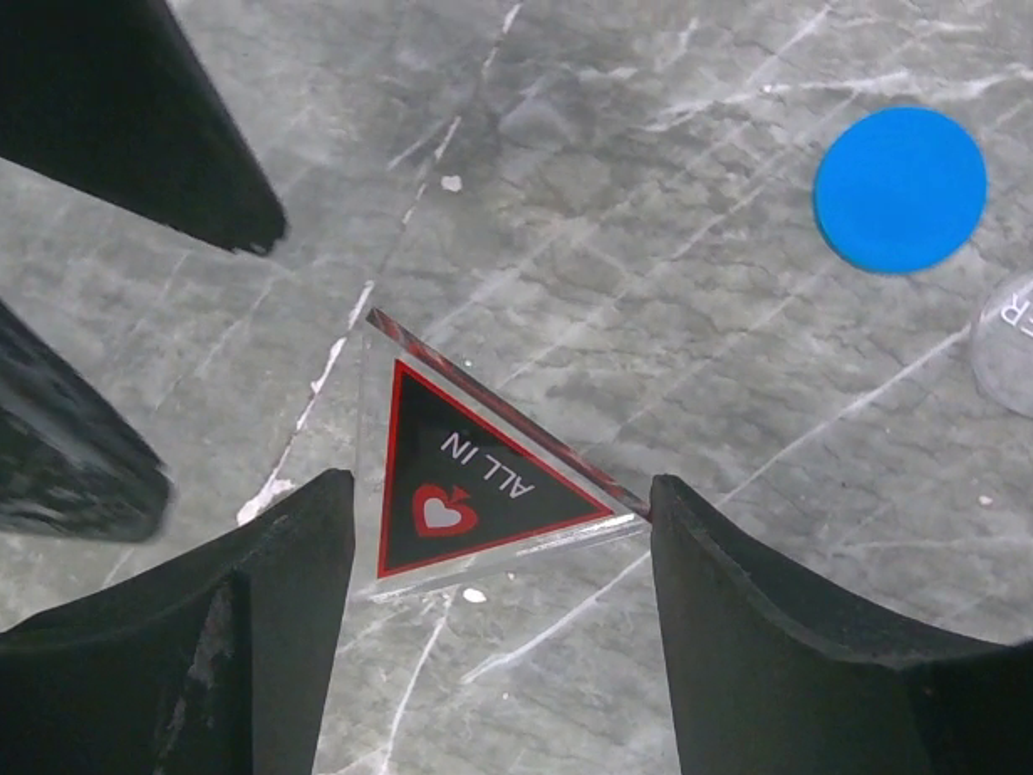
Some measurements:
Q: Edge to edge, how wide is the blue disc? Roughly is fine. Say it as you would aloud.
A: Fifty-one millimetres.
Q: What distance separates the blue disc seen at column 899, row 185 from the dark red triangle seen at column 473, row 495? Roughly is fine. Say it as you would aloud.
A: One hundred sixty-nine millimetres.
